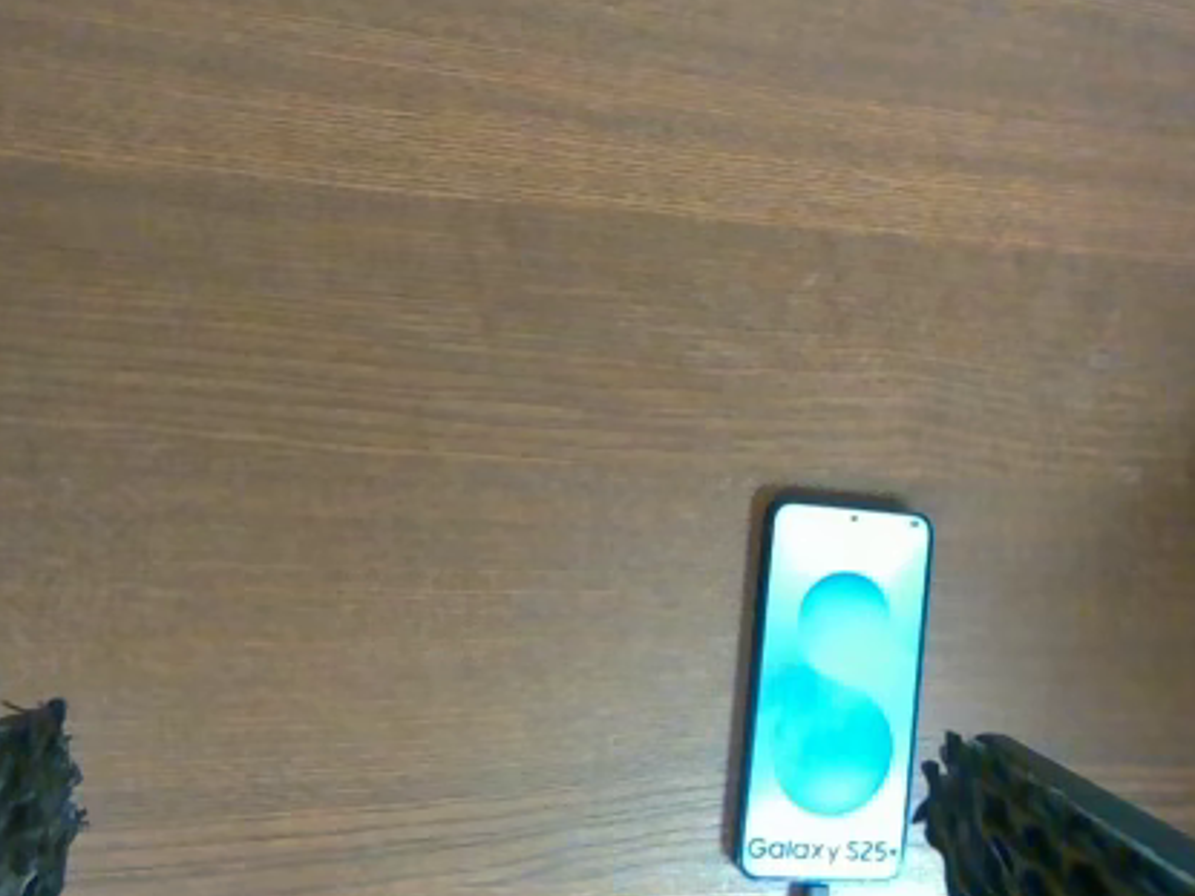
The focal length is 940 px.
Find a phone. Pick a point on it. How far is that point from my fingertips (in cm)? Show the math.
Where the fingertips would meet: pixel (513, 777), depth ≈ 9.5 cm
Phone: pixel (845, 577), depth ≈ 39.6 cm
Forward = object depth − fingertip depth = 39.6 − 9.5 = 30.1 cm
Right of the fingertips ≈ 13.8 cm
Down from the fingertips ≈ 2.2 cm
Distance = √(forward² + right² + down²) = √(30.1² + 13.8² + 2.2²) = 33.2 cm
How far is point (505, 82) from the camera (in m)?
0.38
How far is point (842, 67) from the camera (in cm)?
41.3
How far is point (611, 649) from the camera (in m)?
0.39
